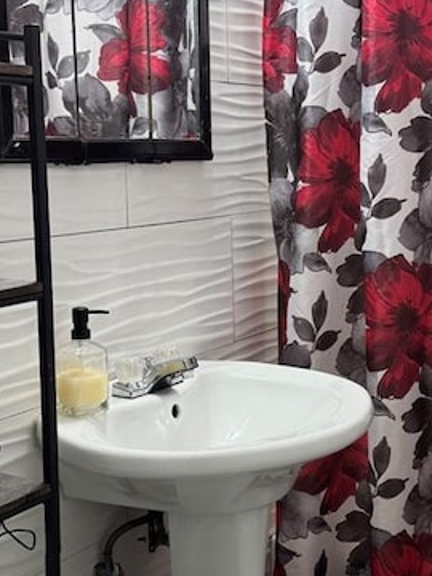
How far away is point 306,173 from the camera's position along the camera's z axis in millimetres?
2172

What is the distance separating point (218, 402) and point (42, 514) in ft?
1.37

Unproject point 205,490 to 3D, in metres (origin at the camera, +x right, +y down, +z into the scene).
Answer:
(-0.02, 0.34, 1.56)

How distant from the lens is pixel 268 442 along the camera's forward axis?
4.95 feet

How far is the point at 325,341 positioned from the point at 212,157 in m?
0.51

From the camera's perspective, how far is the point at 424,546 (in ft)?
7.21

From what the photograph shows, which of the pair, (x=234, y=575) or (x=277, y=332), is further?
(x=277, y=332)

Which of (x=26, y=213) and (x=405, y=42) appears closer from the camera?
(x=26, y=213)

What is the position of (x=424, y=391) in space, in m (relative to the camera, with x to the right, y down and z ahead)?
(0.49, 0.24, 2.17)

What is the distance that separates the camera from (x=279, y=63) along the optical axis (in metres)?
2.20

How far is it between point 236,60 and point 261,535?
3.58 ft

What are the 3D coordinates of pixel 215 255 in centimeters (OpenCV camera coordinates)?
(0, -8, 215)

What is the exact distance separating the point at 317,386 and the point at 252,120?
725 mm

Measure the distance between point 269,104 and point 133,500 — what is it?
1.01 metres

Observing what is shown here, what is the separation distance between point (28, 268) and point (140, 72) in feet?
1.60

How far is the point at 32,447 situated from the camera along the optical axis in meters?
1.70

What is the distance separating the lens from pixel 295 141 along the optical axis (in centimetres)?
220

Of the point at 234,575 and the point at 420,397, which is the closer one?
the point at 234,575

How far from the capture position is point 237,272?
7.34ft

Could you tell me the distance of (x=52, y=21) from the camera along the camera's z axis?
170 centimetres

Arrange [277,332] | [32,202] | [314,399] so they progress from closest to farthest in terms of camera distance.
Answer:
[32,202]
[314,399]
[277,332]

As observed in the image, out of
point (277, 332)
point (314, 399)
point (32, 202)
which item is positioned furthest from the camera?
point (277, 332)

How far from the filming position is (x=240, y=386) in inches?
76.5
